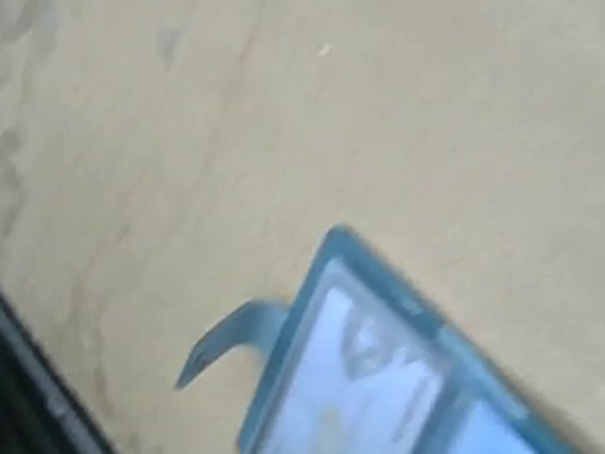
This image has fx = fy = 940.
the spot at pixel [379, 74] camera range (inches) ... 12.4
nearer to lens (the spot at pixel [184, 288] / the spot at pixel [599, 148]) ... spot at pixel [599, 148]
the spot at pixel [379, 74] to the spot at pixel [148, 264] dist (inches) ... 6.2
the spot at pixel [148, 264] observed depth (inches) ... 16.6
the spot at pixel [44, 431] distance to camera (inches) ... 19.1
measured depth of the spot at pixel [305, 286] (inches) ... 13.2
true distance the spot at pixel [599, 148] to the spot at pixel [305, 286] (inches) ... 4.9
3D dist the spot at pixel [44, 431] to the spot at pixel [314, 171] (inches) ... 9.2
